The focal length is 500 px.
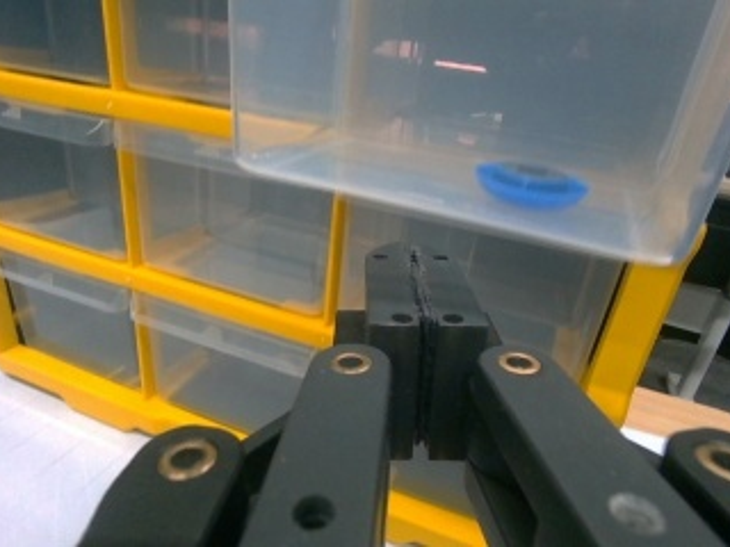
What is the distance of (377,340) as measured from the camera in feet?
0.28

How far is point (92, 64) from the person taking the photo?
0.803 feet

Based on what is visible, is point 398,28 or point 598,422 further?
point 398,28

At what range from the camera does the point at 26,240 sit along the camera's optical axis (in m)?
0.30

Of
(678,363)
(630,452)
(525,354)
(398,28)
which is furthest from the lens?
(678,363)

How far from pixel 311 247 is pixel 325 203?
2.4 centimetres

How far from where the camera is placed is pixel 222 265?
0.845ft

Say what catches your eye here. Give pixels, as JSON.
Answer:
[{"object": "blue disc", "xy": [532, 185]}]

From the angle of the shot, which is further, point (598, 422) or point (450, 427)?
point (450, 427)

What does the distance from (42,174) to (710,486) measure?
1.084 feet

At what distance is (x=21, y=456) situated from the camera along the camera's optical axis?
29.8cm

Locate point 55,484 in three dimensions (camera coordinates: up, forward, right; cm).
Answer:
(-12.2, 28.4, -17.9)

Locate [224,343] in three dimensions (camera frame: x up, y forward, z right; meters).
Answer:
(-0.037, 0.261, -0.074)

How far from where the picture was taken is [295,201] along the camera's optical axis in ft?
0.75

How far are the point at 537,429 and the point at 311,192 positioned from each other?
17.6cm

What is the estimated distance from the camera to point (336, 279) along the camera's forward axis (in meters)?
0.23

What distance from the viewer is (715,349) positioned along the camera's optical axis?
1412 mm

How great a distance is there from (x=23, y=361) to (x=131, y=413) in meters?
0.10
